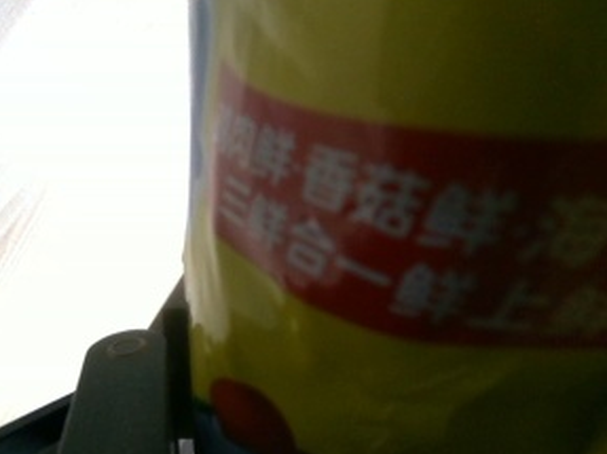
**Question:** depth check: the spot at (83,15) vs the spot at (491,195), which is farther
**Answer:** the spot at (83,15)

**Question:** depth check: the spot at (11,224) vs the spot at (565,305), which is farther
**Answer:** the spot at (11,224)

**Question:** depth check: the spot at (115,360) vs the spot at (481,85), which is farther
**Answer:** the spot at (115,360)

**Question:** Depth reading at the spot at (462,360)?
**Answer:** 5.4 cm

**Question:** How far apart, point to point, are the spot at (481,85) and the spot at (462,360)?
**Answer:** 3.1 cm

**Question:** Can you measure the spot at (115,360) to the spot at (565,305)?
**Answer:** 6.6 cm

